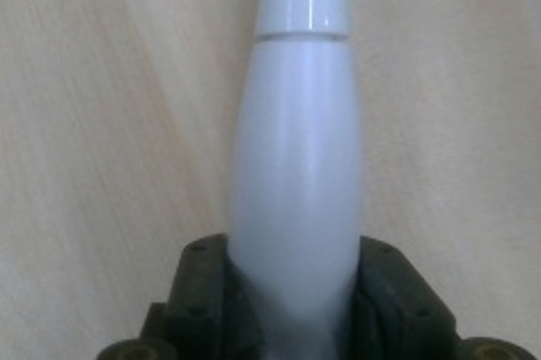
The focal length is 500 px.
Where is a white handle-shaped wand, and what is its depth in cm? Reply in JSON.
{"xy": [294, 173], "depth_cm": 8.0}
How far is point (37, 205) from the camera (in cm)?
12.4
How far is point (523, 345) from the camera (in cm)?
12.9
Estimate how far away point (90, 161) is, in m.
0.122
